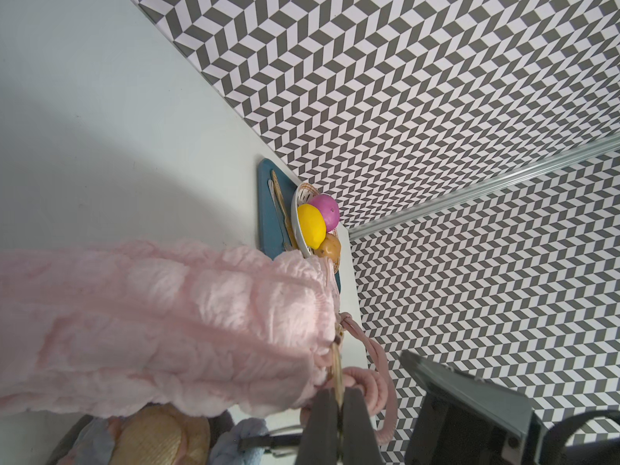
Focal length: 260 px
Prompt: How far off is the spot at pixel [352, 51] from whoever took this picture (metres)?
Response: 0.431 metres

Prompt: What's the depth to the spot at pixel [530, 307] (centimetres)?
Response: 66.5 centimetres

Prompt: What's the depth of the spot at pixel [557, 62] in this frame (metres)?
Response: 0.488 metres

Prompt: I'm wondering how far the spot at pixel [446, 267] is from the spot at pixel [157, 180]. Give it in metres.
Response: 0.774 metres

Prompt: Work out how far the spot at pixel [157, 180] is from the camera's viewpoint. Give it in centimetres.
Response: 32.4 centimetres

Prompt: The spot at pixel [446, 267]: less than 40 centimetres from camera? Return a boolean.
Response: false

